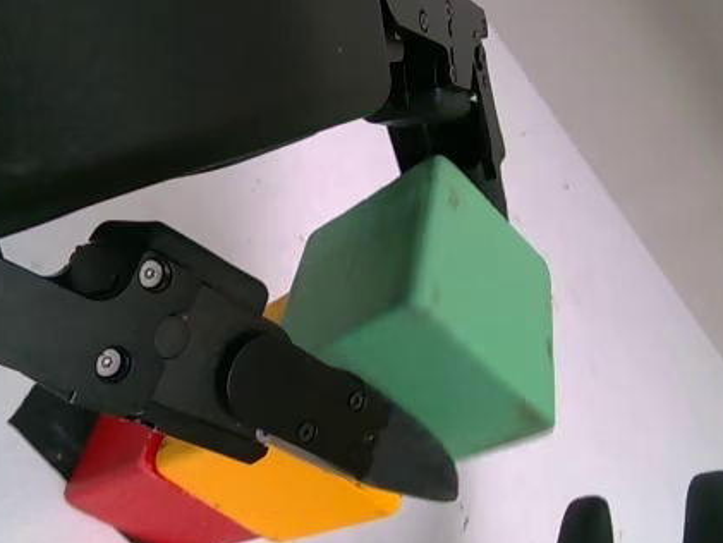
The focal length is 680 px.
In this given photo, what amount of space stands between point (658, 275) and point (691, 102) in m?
0.192

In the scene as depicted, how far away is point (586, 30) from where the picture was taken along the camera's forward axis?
0.561 m

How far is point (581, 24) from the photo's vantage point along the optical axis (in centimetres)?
55.9

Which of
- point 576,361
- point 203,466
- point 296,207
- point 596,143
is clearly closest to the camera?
point 203,466

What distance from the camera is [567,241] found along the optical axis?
54.9cm

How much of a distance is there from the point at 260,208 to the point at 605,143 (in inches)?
16.42

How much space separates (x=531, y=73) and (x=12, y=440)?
526mm

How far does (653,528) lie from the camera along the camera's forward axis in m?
0.495

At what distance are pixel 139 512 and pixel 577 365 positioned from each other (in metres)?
0.369

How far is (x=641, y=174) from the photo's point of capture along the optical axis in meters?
0.624

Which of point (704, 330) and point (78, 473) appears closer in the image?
point (78, 473)

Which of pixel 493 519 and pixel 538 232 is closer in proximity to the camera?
pixel 493 519

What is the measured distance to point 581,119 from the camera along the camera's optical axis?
609 millimetres

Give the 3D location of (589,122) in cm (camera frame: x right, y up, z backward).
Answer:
(20.4, 13.3, -60.9)

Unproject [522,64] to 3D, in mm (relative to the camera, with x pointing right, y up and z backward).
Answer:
(142, 182, -595)

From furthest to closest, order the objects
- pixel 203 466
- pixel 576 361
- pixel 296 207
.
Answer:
pixel 576 361
pixel 296 207
pixel 203 466

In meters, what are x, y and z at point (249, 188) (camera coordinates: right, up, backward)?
(-0.051, 0.038, -0.307)

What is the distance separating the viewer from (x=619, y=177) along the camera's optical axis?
2.074ft

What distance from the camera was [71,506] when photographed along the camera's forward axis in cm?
20.2

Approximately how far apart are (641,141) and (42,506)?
1.852ft

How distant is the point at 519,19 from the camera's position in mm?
574

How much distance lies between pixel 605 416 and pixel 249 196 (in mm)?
328
